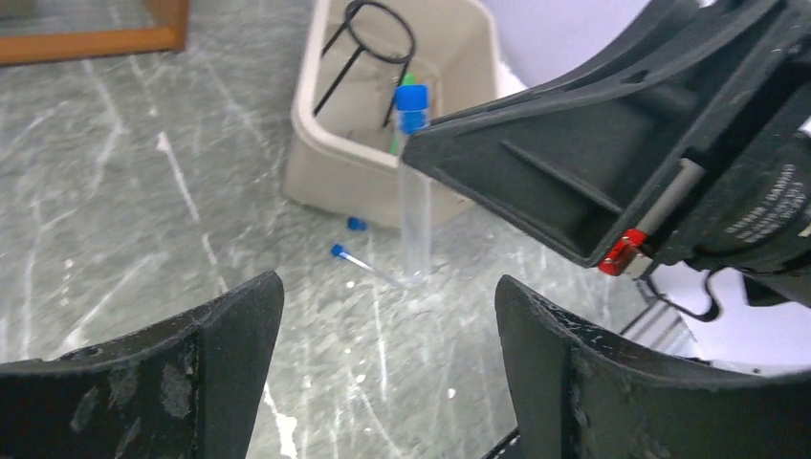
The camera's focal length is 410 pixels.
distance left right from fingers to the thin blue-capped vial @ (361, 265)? Left by 42 mm.
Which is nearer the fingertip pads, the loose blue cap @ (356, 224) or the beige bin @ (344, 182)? The beige bin.
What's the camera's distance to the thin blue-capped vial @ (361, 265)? 452 mm.
